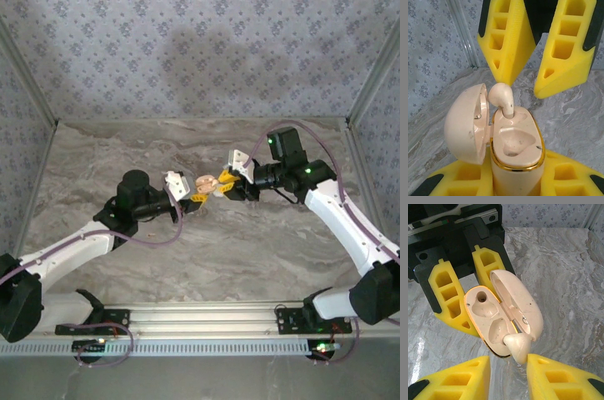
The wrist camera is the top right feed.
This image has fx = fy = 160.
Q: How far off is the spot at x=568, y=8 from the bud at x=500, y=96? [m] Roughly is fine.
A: 0.06m
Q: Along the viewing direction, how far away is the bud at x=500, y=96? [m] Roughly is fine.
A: 0.08m
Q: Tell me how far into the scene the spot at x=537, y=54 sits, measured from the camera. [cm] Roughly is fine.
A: 69cm
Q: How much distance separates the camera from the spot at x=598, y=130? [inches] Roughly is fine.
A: 15in
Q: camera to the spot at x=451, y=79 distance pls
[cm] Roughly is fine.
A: 73cm
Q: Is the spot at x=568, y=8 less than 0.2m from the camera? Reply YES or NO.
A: YES
